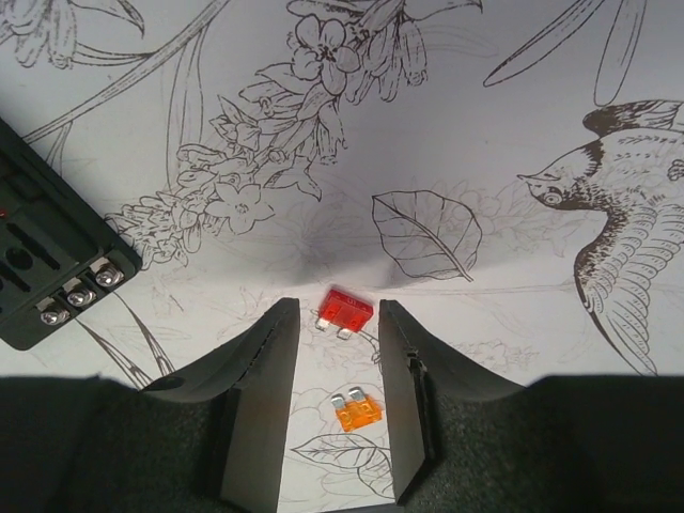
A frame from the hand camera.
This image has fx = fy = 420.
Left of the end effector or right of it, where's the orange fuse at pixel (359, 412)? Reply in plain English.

In this image, the orange fuse at pixel (359, 412) sits on the gripper's right.

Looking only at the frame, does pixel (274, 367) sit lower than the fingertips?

Yes.

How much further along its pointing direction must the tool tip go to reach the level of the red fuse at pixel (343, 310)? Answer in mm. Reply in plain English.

Along the gripper's pointing direction, the red fuse at pixel (343, 310) lies ahead of the fingertips by 7 mm.

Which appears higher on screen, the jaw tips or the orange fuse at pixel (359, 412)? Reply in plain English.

In the photo, the jaw tips appear higher than the orange fuse at pixel (359, 412).

